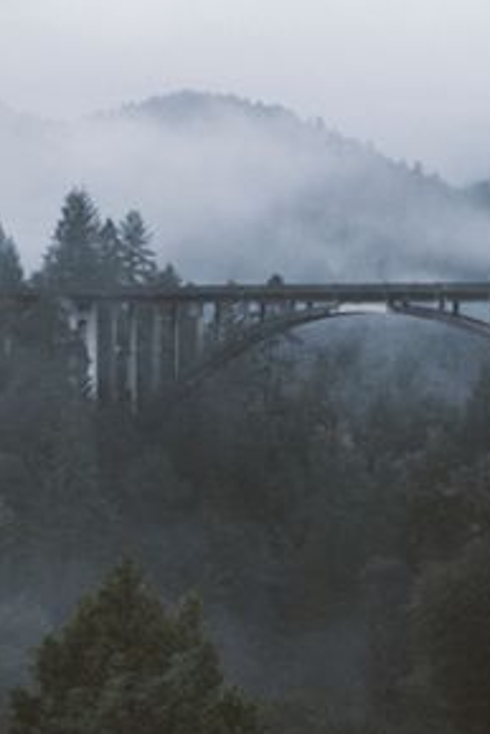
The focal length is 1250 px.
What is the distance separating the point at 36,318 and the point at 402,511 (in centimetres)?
1927

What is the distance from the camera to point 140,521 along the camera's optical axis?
58.9 metres

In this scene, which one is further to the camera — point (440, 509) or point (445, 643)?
point (440, 509)

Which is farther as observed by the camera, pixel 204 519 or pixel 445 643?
pixel 204 519

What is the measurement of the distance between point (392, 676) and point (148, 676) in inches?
913

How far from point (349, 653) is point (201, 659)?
1212 inches

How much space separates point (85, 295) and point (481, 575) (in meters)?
30.8

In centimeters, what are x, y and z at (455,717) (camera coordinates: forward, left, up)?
(2990, -502, -829)

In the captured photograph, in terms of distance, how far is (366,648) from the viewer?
4425cm

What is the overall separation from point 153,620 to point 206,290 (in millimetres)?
32793

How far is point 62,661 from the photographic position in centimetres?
1991

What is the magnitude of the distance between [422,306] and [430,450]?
16.8m

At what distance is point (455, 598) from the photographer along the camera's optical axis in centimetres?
3007

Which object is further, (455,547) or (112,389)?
(112,389)

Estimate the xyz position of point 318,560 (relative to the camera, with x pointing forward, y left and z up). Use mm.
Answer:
(60371, -3576, -9189)

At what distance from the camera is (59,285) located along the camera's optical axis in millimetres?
66253

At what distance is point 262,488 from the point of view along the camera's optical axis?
6710cm

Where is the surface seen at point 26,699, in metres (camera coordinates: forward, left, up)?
(18.09, 3.00, -4.61)

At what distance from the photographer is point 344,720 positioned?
33262 millimetres

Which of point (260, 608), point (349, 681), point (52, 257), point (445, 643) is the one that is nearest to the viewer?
point (445, 643)

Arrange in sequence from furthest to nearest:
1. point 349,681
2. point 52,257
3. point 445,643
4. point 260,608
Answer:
point 52,257 → point 260,608 → point 349,681 → point 445,643

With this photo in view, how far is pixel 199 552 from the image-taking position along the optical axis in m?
57.7

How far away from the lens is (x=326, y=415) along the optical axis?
3111 inches
